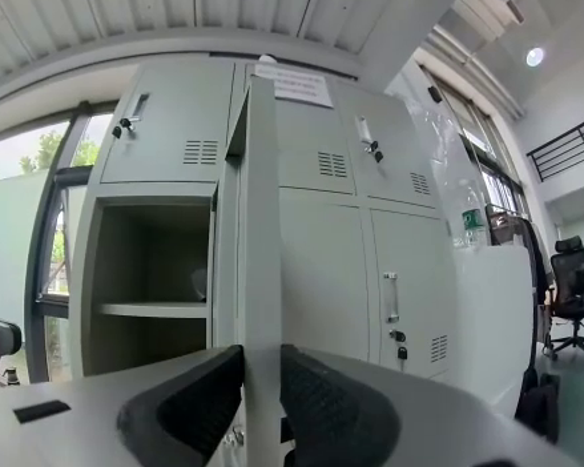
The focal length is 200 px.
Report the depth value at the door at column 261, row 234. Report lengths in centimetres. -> Its depth is about 11.4 cm.
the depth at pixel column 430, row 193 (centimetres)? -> Approximately 54.3 cm.
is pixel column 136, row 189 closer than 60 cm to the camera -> Yes
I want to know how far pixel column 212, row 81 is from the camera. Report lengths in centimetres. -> Pixel column 212, row 81 sits about 43.3 cm away.
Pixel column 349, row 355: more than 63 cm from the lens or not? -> No
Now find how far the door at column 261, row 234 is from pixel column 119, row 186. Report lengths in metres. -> Approximately 0.376 m.
